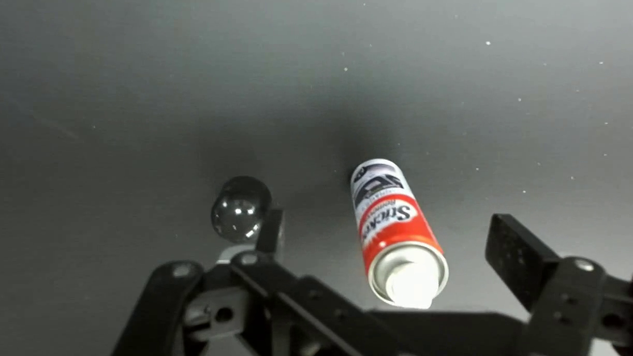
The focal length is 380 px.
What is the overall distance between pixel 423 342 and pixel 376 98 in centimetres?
28.3

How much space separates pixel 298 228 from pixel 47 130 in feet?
0.846

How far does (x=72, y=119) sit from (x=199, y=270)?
32.4 centimetres

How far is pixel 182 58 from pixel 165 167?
107 mm

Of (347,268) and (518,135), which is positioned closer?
(518,135)

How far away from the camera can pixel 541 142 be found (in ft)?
1.179

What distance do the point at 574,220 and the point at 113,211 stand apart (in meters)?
0.477

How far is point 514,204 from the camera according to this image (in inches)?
15.19

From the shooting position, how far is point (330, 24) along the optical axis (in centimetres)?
32.0

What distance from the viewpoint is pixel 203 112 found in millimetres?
351

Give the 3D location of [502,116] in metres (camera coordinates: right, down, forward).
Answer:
(0.171, -0.056, 0.350)

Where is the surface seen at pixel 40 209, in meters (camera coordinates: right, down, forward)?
(-0.286, 0.033, 0.394)

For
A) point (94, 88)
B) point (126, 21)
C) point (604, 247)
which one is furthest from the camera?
point (604, 247)

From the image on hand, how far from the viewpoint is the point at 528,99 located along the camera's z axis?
343mm

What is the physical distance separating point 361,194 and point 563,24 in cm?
22.0

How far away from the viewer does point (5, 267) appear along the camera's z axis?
0.423 m

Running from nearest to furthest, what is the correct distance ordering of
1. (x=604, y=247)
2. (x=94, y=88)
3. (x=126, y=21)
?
(x=126, y=21) < (x=94, y=88) < (x=604, y=247)

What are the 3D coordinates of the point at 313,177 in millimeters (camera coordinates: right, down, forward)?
(-3, 0, 376)

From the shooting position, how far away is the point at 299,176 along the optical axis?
37.6 cm

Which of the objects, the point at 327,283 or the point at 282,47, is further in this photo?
the point at 327,283

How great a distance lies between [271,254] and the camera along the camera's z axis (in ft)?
0.407

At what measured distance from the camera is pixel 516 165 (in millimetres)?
369

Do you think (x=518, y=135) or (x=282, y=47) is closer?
(x=282, y=47)
